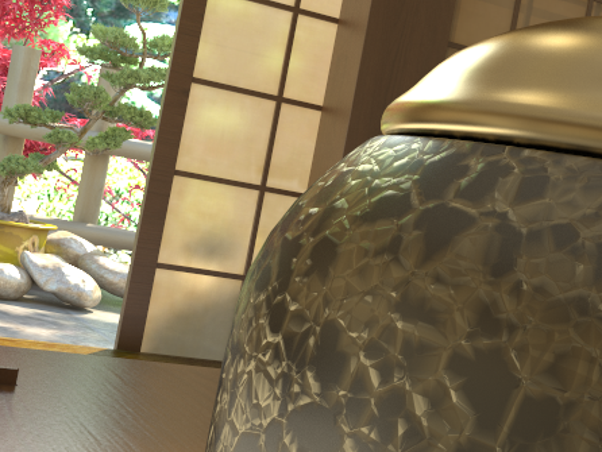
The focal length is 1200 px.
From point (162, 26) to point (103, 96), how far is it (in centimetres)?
469

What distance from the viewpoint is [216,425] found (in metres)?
0.23

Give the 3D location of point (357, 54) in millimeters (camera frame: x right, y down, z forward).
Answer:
(150, -459, 3183)

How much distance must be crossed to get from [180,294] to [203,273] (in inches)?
3.3

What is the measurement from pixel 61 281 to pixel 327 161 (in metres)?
1.68

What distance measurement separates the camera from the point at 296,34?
330 cm

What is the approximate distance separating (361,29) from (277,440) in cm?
304

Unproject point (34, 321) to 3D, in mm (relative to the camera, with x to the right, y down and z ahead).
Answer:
(-890, 319, 4120)

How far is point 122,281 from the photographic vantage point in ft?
16.0

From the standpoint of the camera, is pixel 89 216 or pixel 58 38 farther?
pixel 58 38

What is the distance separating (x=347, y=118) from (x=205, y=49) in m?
0.42

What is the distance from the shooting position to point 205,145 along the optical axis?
3.23 m

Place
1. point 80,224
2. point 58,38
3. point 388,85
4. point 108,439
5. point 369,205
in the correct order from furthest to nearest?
point 58,38 > point 80,224 > point 388,85 > point 108,439 > point 369,205

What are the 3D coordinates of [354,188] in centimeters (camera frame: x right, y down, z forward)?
(1, -1, 21)

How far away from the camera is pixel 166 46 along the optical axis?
5.05 metres

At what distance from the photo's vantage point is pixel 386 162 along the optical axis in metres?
0.21

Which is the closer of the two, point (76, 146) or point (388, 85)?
point (388, 85)

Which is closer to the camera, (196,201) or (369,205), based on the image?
(369,205)

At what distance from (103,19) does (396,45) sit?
645cm

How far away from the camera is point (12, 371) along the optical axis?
0.68 metres

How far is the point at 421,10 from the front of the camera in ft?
10.5

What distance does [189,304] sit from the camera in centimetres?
325

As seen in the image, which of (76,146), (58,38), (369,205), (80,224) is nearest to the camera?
(369,205)
